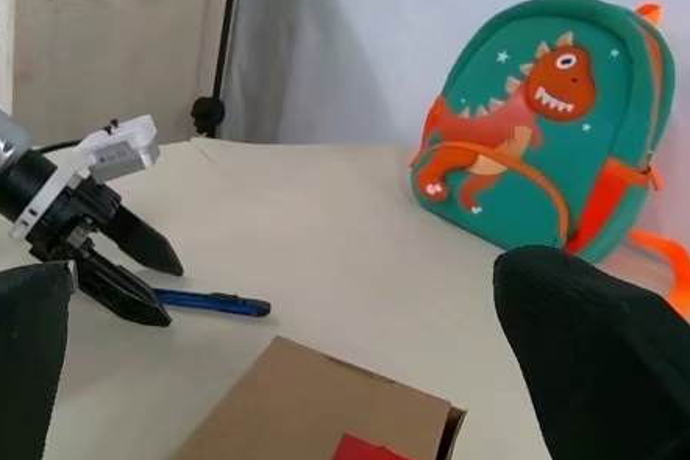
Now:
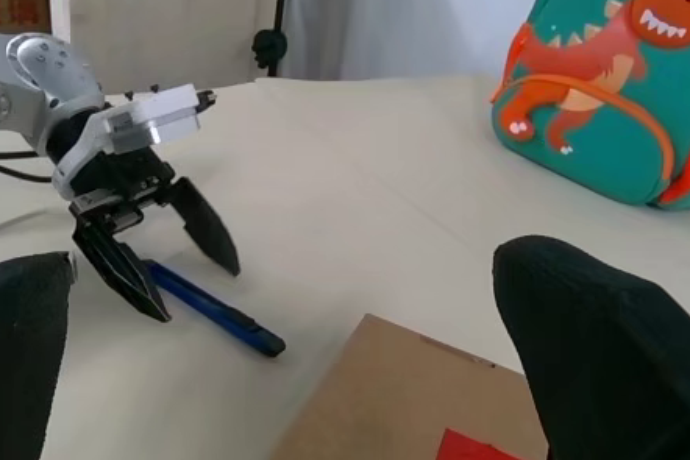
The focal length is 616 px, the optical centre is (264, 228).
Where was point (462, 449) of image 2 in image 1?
[358, 451]
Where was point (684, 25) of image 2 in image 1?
[571, 101]
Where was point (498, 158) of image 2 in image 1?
[417, 217]
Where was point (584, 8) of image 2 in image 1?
[489, 84]
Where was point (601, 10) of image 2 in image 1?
[503, 86]
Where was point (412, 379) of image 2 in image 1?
[316, 392]
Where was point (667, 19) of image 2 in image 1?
[557, 96]
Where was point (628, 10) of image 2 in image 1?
[525, 87]
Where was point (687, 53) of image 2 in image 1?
[575, 125]
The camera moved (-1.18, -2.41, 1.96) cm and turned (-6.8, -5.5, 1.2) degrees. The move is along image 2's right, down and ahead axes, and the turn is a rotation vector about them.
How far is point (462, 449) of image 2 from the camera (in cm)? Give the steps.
Same point in image 1: (358, 451)
Lens distortion: small
Corrected for the turn = (358, 451) rotated by (6.8, 5.5, -1.2) degrees = (419, 372)
Shift in y = 372 - 449 = -77 px
Pixels from centre = 372 - 228 = 144 px
Depth = (focal length * move down - pixels from centre * move ahead) / shift = (616 * (-2.41) - 144 * 1.96) / (-77) = (-1484.56 - 282.24) / (-77) = -1766.8 / (-77) = 22.9 cm
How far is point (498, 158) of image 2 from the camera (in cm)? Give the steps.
Same point in image 1: (417, 217)
Lens distortion: small
Corrected for the turn = (417, 217) rotated by (6.8, 5.5, -1.2) degrees = (482, 138)
Shift in y = 138 - 158 = -20 px
Pixels from centre = 138 - 228 = -90 px
Depth = (focal length * move down - pixels from centre * move ahead) / shift = (616 * (-2.41) - (-90) * 1.96) / (-20) = (-1484.56 - (-176.4)) / (-20) = -1308.16 / (-20) = 65.4 cm
